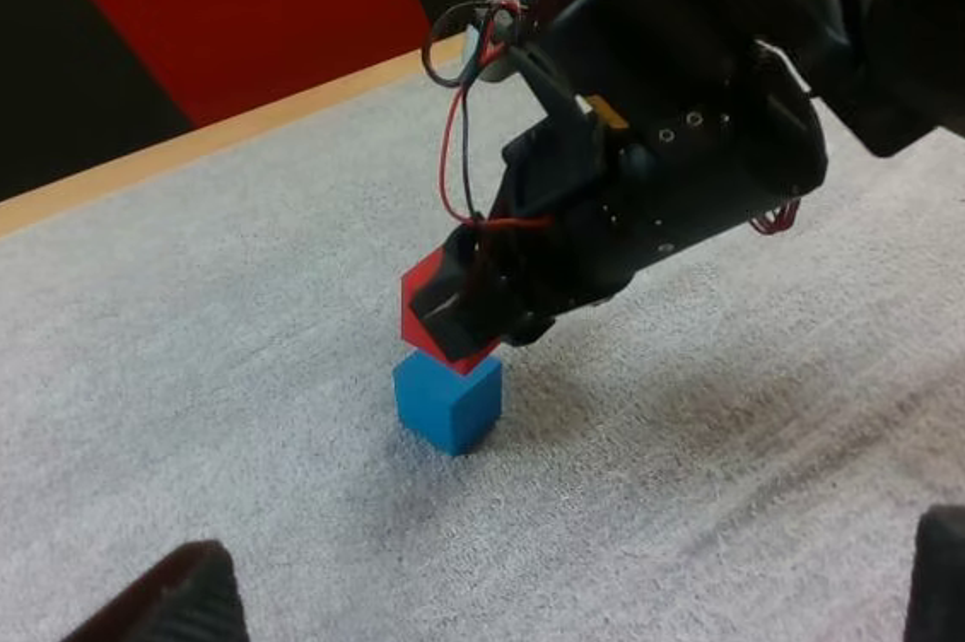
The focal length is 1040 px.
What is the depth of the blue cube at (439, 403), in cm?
54.0
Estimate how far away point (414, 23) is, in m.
1.208
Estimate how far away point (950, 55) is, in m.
0.296
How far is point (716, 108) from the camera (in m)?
0.324
